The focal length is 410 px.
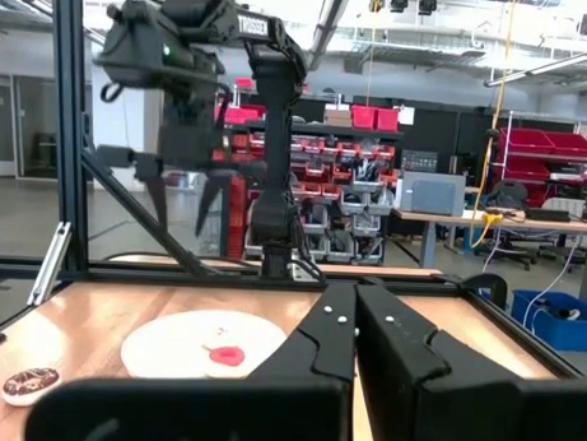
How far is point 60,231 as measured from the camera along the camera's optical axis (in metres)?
0.708

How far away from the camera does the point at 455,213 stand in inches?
91.60

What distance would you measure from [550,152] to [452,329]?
3329mm

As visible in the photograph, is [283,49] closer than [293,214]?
Yes

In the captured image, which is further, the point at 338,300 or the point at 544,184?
the point at 544,184

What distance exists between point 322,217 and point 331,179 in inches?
9.29

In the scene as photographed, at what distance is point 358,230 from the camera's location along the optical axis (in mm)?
2420

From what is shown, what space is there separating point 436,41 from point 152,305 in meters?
5.071

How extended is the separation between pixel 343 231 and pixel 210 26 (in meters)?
2.052

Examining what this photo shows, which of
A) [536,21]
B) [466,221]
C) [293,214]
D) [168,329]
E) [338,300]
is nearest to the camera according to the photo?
[338,300]

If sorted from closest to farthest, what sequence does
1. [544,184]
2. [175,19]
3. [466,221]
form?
[175,19] < [466,221] < [544,184]

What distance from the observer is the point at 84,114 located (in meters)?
0.703

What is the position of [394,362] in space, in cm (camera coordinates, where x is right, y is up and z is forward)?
(1.7, -2.4, 6.9)

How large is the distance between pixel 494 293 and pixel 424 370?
0.866m

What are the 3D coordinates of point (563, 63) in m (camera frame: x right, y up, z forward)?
(3.220, 1.876, 4.729)

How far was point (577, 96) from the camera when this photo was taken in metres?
4.953

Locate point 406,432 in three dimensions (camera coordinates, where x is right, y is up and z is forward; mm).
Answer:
(18, -33, 63)

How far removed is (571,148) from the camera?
3.295m

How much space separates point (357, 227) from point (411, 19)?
3270mm

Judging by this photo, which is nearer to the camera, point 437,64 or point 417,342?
point 417,342

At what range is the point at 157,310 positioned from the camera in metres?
0.655

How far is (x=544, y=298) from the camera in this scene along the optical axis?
9.363ft

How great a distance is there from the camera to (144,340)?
518 millimetres
